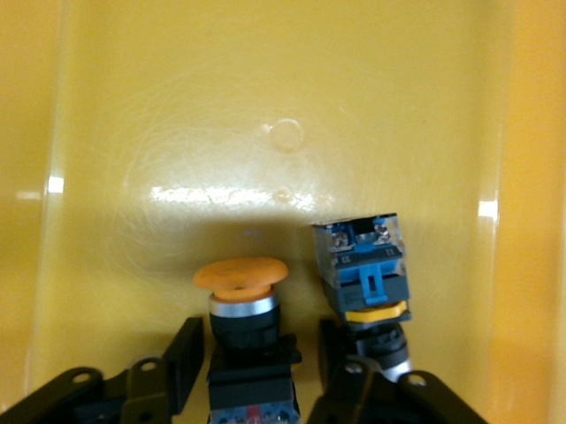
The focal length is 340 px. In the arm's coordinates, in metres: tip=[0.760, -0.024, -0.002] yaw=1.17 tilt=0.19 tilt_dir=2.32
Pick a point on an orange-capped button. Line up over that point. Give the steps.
Orange-capped button: at (240, 305)
Going straight down, the gripper lands at: (262, 337)
Gap right in the picture ≈ -0.010 m
Gap up in the picture ≈ 0.023 m
Picture right, in the arm's axes = (cos(yaw), sin(yaw)) = (cos(1.17), sin(1.17)) = (0.390, 0.921)
Picture up, in the arm's axes = (-sin(yaw), cos(yaw)) = (-0.921, 0.390)
Move = gap right * picture right + gap up * picture up = -0.010 * (0.390, 0.921) + 0.023 * (-0.921, 0.390) = (-0.025, 0.000) m
Goal = tip + move = (0.760, -0.024) + (-0.025, 0.000) = (0.735, -0.024) m
Length of the move = sqrt((-0.025)^2 + 0.000^2) = 0.025 m
Lined up before the move (within 0.02 m)? 0.025 >= 0.02, so no
